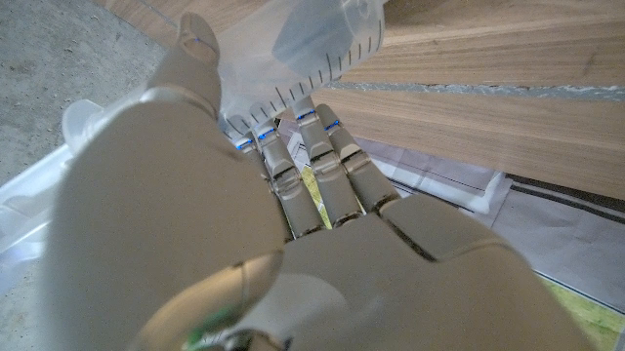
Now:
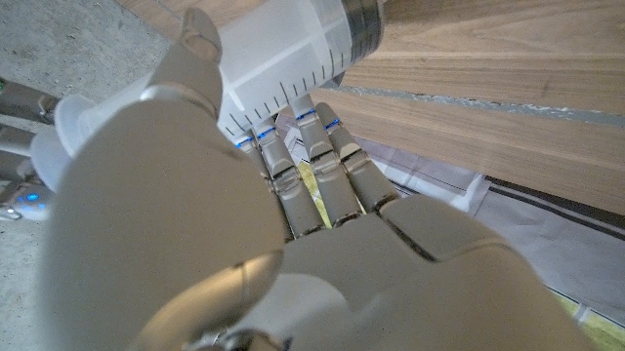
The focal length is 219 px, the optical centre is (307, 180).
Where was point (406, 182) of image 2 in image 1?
[418, 184]
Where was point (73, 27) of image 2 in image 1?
[71, 41]
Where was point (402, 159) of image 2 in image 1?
[412, 159]
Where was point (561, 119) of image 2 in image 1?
[606, 101]
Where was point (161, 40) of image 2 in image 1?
[159, 50]
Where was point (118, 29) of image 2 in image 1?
[116, 41]
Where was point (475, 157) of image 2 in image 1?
[494, 153]
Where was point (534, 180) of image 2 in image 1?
[565, 176]
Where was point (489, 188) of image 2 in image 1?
[511, 187]
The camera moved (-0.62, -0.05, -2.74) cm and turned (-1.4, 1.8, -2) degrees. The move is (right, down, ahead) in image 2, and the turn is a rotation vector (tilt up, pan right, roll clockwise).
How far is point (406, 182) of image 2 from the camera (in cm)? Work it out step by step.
Same point in image 1: (418, 184)
Lens distortion: small
Without the rotation = (418, 184) rotated by (1.4, -1.8, 2) degrees = (409, 182)
Disparity in x = 409 − 406 = 3 px, too small to triangulate
Estimated depth ≈ 51.3 cm
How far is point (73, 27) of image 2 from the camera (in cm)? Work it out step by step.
Same point in image 1: (71, 41)
Lens distortion: small, but non-square pixels can throw off triangulation
Estimated depth ≈ 49.3 cm
